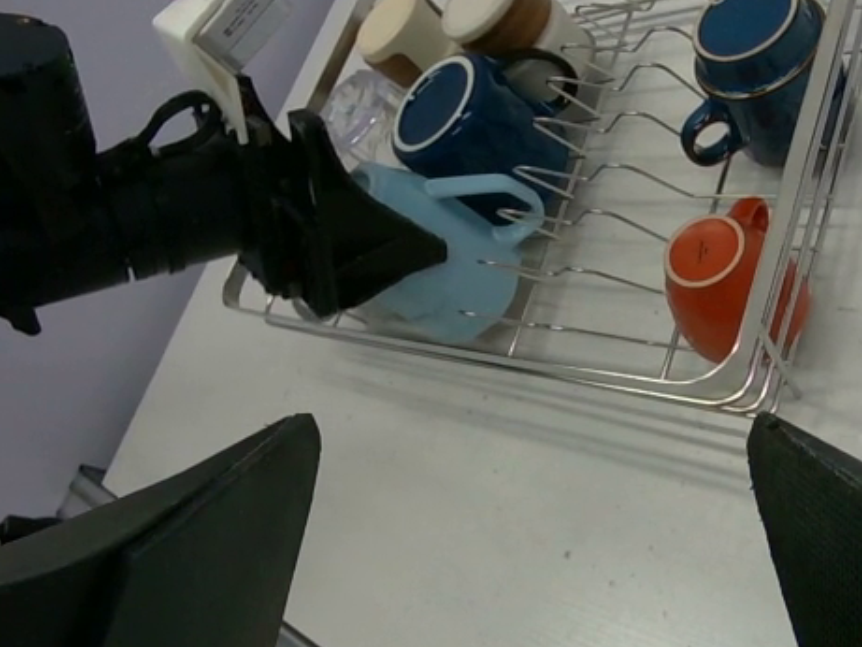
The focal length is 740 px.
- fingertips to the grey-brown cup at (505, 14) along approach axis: 35.0 cm
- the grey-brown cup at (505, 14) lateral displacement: left 1.8 cm
